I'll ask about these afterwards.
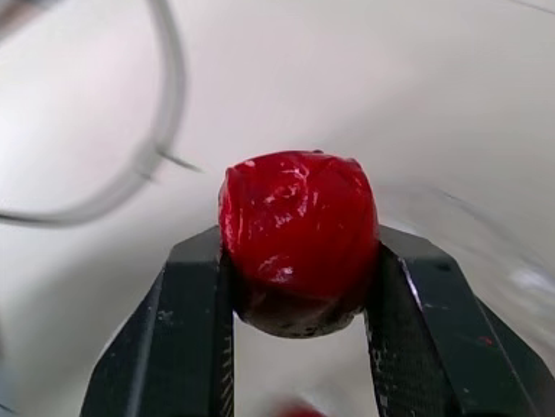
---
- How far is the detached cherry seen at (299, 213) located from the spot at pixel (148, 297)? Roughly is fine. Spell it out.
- Twenty-four millimetres.
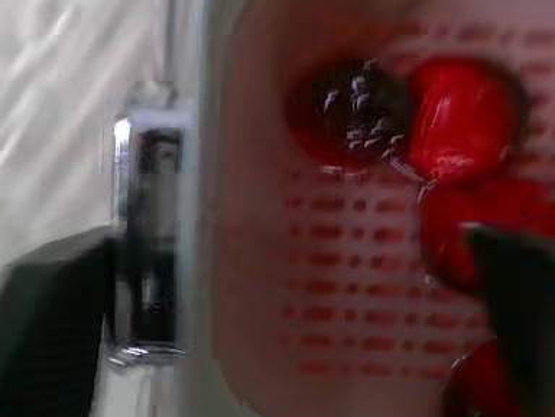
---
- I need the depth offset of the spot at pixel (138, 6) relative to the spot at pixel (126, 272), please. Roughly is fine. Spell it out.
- Sixty-five millimetres.
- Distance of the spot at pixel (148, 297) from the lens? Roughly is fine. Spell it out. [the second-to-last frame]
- Seventy-one millimetres.
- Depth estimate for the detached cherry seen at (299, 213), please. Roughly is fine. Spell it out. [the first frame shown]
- Eighty millimetres.
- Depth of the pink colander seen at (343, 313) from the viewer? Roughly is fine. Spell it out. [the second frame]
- One hundred fifty-eight millimetres.
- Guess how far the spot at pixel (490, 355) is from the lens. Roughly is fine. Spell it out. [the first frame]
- Sixty-four millimetres.
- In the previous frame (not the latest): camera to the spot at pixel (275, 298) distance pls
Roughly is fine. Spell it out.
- Eighty millimetres.
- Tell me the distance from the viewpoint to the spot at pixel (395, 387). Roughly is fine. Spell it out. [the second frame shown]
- One hundred sixty-one millimetres.
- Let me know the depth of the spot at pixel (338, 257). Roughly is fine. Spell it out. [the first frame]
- Eighty millimetres.
